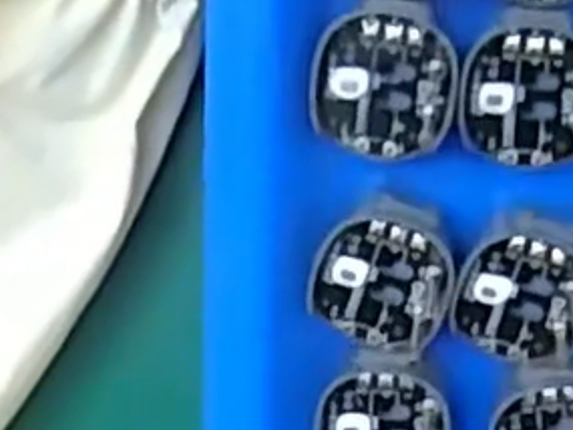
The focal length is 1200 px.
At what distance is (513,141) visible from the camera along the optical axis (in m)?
0.211

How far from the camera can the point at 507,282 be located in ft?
0.721

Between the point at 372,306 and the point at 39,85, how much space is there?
7.1 centimetres

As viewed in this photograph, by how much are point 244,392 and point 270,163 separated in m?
0.042

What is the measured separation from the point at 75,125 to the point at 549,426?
104mm

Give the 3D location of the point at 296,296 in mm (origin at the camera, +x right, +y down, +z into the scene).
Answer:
(2, 15, 220)

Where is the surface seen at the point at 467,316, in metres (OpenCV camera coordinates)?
(0.034, 0.019, 0.223)

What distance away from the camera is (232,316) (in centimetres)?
21.5

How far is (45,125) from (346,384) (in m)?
0.072

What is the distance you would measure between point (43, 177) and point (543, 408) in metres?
0.101

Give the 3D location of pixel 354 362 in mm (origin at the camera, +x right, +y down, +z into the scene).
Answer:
(13, 28, 229)

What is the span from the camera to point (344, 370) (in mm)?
229

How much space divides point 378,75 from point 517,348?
5.8cm

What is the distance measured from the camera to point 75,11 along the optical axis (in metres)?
0.207

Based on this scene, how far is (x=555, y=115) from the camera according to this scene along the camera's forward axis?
0.209 m

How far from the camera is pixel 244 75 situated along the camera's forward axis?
7.95 inches

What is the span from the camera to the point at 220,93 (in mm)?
203

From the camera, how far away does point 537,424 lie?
0.746 feet
